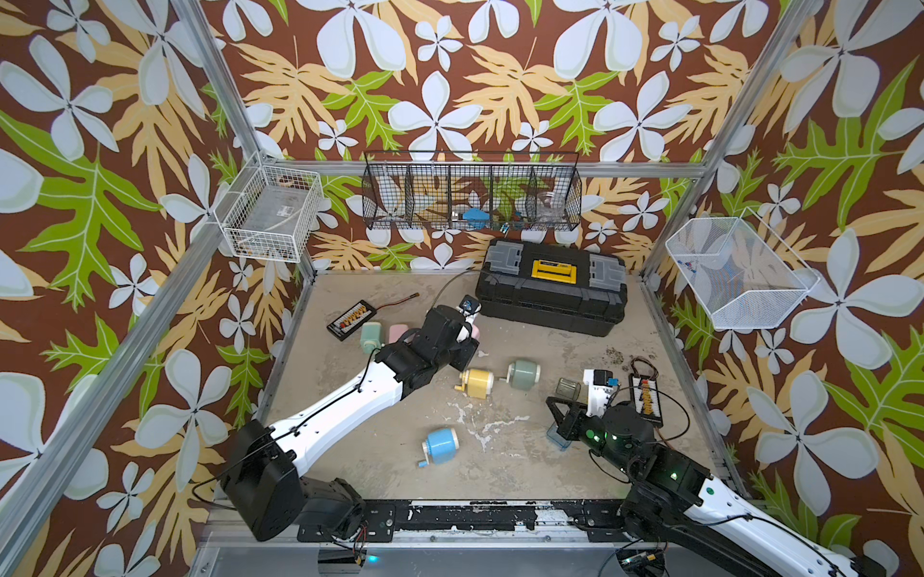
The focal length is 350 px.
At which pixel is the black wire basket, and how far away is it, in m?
(435, 190), 1.000 m
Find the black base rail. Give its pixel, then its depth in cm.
(383, 520), 75.8 cm
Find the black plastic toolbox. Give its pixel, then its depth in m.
(578, 288), 0.946 m
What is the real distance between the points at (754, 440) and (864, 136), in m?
0.62
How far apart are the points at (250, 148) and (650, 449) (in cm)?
110.0
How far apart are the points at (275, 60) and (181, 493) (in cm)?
91.4
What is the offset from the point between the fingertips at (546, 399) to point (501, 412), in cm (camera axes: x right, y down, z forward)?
-7.9, 7.5, 16.2
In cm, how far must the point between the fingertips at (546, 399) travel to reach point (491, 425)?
20.1
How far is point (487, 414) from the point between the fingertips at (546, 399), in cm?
20.9
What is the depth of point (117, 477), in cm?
55.1
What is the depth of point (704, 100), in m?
0.83
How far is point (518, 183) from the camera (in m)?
0.97
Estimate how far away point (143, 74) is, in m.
0.61
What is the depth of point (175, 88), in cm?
68.1
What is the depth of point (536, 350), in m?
1.03
